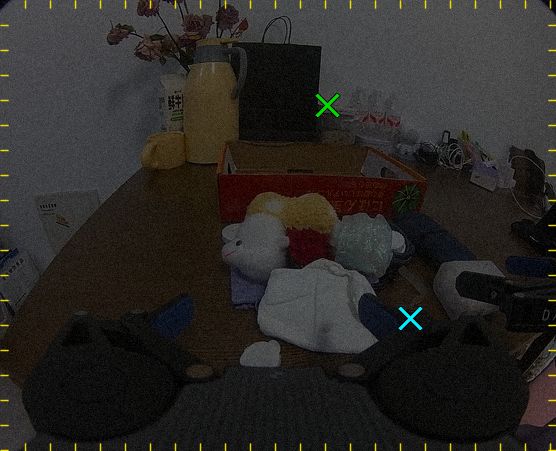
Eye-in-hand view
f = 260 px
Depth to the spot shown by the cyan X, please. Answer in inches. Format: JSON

{"estimate_in": 3.4}

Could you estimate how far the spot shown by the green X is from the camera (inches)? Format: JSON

{"estimate_in": 25.5}

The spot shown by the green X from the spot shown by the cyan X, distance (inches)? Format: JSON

{"estimate_in": 27.0}

